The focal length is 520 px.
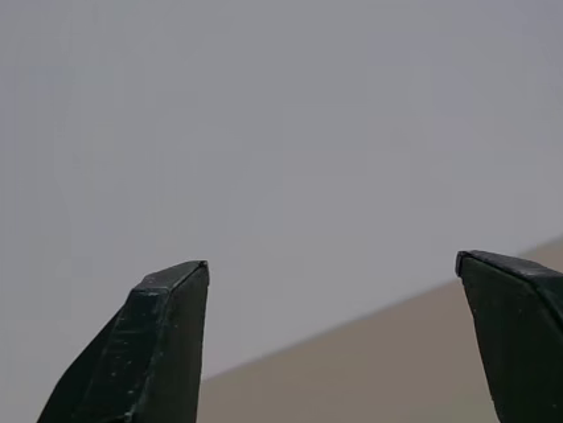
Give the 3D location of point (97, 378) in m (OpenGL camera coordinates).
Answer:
(-0.023, -0.021, -0.063)

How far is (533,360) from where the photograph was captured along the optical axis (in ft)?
0.245

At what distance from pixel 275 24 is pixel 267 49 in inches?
1.10

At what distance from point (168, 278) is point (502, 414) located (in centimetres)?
6.1

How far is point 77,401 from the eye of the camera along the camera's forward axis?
6.2 cm

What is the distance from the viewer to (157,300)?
74mm

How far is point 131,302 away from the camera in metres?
0.075

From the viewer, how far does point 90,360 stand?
66mm

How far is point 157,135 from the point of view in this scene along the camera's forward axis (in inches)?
21.40

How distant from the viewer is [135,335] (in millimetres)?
69

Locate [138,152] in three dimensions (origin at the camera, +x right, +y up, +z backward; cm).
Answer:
(-14.9, 6.1, -54.0)

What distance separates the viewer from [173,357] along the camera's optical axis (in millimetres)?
72

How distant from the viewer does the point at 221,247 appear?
0.585 m

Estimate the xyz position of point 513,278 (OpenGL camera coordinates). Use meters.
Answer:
(0.037, -0.011, -0.081)
